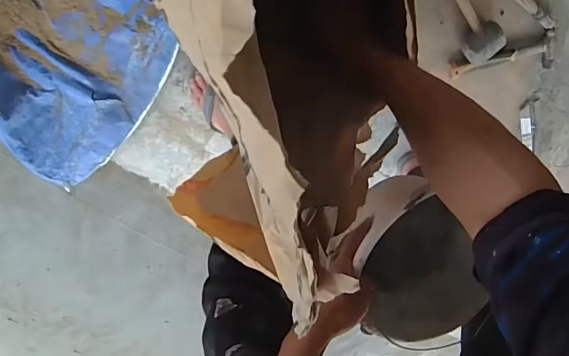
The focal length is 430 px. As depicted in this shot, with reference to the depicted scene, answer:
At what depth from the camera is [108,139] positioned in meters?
0.797

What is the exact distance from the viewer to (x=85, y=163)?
33.29 inches

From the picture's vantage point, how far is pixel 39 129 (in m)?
0.782

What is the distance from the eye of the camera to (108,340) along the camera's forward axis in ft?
4.585

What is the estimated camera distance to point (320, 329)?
0.436m

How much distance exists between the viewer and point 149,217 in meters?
1.002

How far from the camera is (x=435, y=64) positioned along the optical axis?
2.623 ft

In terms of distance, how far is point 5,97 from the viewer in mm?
705

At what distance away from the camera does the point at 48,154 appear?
80.6 centimetres
